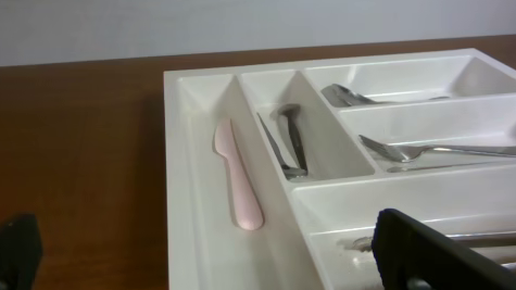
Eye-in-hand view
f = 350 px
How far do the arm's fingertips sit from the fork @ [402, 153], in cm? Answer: 34.6
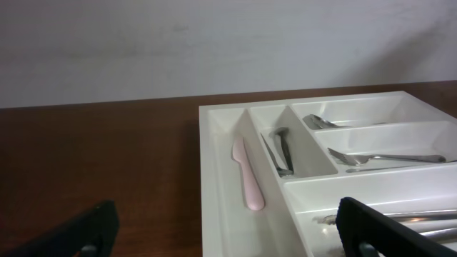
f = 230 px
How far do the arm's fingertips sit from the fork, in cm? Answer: 34.4
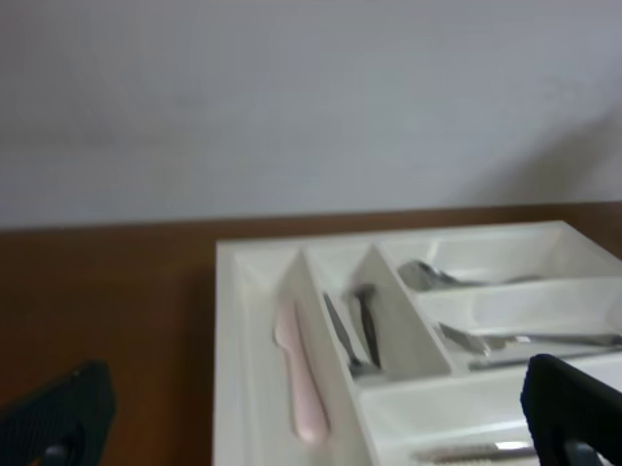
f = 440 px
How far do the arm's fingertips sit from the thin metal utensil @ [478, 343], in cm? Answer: 35.8
